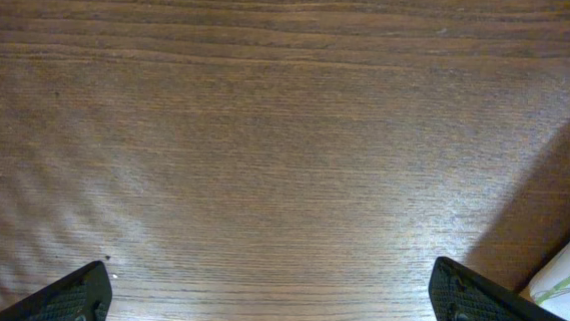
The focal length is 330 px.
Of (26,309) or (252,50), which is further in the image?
(252,50)

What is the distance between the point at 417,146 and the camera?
0.168 metres

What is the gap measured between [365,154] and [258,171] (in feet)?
0.186

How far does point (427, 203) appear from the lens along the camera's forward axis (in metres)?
0.182

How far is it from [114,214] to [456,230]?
0.201 metres

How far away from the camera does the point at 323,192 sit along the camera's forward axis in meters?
0.181

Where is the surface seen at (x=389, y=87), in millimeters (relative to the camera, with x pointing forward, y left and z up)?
(156, -49, 34)

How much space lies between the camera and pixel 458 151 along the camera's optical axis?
0.169 meters

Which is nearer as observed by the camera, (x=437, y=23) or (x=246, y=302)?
(x=437, y=23)

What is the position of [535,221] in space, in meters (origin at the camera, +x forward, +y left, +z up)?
(0.184, -0.139, -0.034)

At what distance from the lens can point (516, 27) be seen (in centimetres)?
14.4

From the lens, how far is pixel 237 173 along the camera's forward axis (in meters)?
0.178

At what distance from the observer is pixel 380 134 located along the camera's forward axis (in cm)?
16.6

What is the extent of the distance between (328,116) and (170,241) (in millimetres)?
123

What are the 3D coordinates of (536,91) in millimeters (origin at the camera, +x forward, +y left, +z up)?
(155, -117, 32)

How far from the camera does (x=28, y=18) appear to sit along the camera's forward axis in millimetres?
148

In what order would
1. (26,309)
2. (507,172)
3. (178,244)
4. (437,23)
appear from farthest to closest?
(178,244)
(507,172)
(437,23)
(26,309)

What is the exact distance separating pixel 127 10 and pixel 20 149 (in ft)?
0.344

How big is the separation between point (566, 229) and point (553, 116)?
0.070 m

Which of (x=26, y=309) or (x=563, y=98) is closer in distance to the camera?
(x=26, y=309)

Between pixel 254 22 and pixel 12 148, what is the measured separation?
15.5 cm

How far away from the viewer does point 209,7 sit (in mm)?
144

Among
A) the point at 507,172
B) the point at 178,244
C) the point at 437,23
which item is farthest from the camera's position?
the point at 178,244
